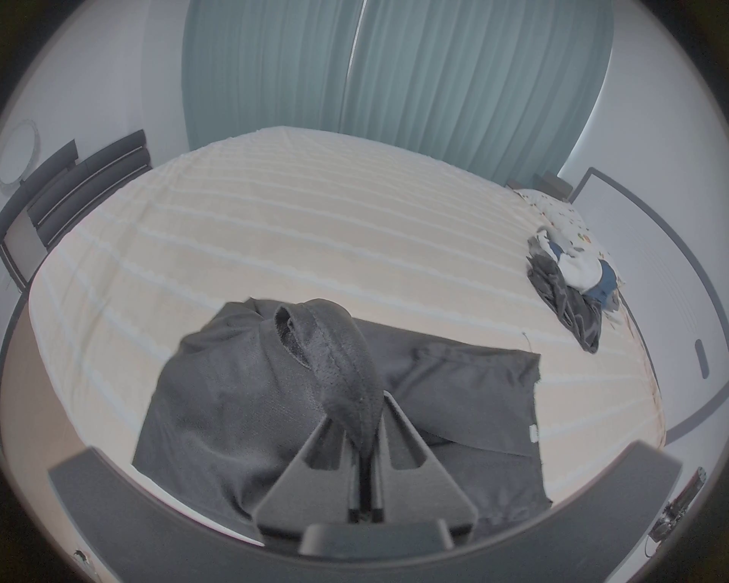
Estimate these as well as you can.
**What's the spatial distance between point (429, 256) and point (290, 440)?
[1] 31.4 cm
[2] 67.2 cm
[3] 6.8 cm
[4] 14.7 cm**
1

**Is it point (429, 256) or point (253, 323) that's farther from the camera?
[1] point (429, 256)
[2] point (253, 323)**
1

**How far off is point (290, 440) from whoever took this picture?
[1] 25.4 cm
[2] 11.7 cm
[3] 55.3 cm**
2

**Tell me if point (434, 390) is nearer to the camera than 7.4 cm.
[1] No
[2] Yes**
1

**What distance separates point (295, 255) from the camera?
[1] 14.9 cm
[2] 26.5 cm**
2

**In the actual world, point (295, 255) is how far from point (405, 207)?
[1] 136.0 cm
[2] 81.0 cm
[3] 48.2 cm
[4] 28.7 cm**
4

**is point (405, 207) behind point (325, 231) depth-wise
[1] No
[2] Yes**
2

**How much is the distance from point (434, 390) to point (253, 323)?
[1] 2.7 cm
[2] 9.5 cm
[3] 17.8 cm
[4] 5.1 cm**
3

